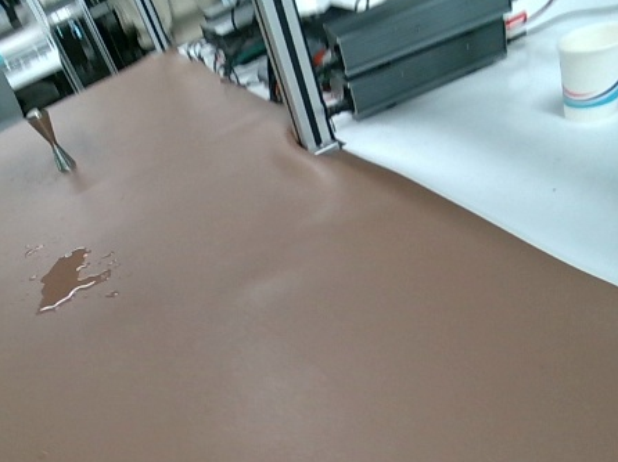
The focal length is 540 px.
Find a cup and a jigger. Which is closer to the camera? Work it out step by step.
Cup: at (592, 50), depth ≈ 54.8 cm
Jigger: at (38, 116), depth ≈ 115.0 cm
Compare the depths: 54.8 < 115.0
Closer: cup
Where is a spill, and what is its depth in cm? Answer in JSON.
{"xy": [63, 282], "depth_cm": 74.5}
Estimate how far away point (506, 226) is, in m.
0.52
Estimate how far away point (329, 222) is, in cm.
61.6
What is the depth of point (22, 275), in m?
0.81
